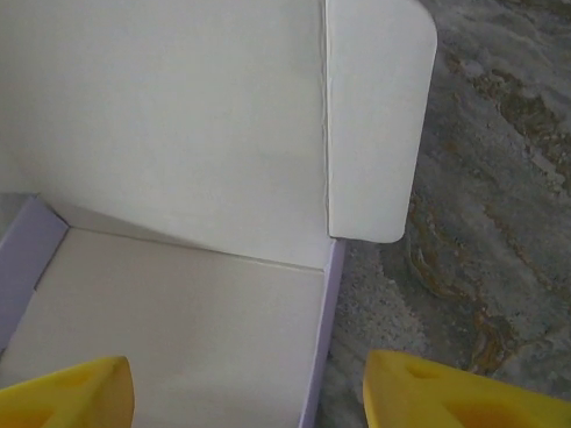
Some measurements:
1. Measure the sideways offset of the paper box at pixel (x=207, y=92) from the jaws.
1.5 centimetres to the left
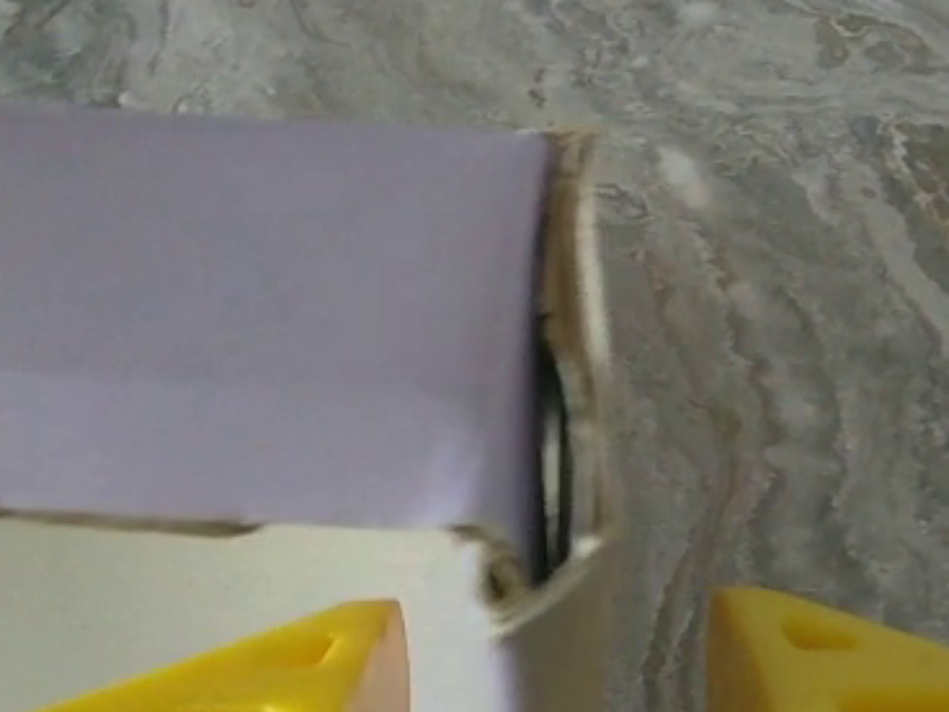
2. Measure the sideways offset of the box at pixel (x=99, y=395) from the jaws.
2.8 centimetres to the left
